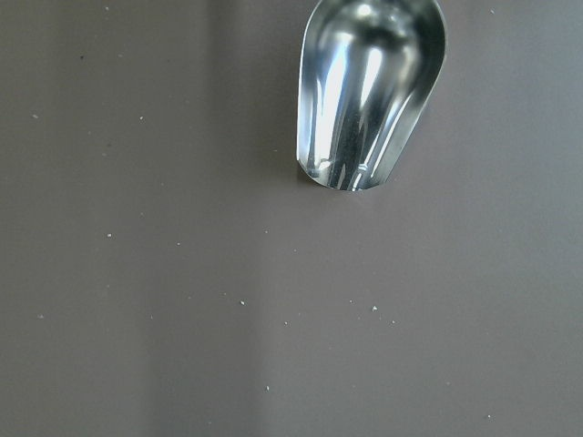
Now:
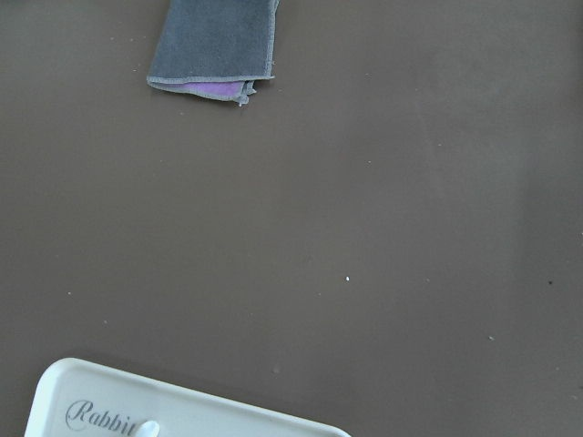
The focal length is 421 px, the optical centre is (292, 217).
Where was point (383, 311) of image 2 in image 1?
out of view
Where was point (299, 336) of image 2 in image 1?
out of view
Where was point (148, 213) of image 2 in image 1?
out of view
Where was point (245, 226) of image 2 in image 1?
out of view
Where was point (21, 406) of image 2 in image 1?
out of view
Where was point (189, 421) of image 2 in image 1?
out of view
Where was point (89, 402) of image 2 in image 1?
out of view
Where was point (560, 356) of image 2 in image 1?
[86, 121]
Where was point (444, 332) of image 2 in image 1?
out of view
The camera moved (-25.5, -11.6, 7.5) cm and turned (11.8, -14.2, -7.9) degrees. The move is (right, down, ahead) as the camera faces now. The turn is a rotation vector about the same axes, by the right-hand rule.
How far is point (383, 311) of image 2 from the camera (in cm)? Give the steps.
In image 1: out of view, so can't triangulate
Estimated depth ~ 33.2 cm
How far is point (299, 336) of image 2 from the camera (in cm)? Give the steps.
In image 1: out of view, so can't triangulate
Estimated depth ~ 34.5 cm
